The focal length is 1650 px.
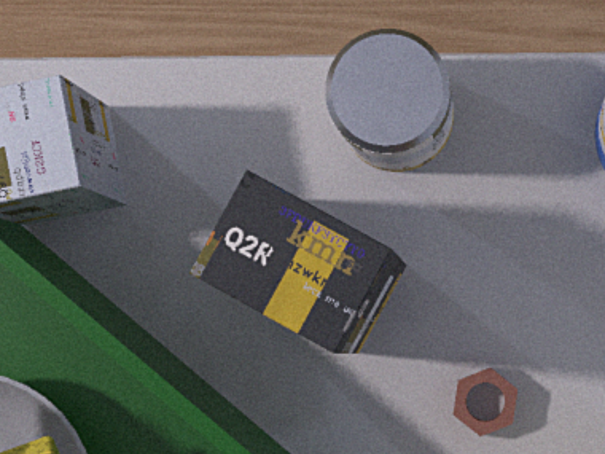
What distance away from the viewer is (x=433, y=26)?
6.114 ft

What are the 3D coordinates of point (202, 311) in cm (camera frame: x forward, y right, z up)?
(108.6, -6.5, -5.5)

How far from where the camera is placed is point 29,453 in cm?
99.3

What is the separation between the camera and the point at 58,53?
190.9 centimetres

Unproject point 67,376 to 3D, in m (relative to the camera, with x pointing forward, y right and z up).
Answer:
(1.090, -0.154, -0.098)

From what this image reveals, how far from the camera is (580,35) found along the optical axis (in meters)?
1.844

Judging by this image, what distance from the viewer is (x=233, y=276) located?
911 mm

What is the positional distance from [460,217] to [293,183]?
0.367 feet

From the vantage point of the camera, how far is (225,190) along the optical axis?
3.577 ft

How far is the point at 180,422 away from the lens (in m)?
1.079

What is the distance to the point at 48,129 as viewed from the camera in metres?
0.977
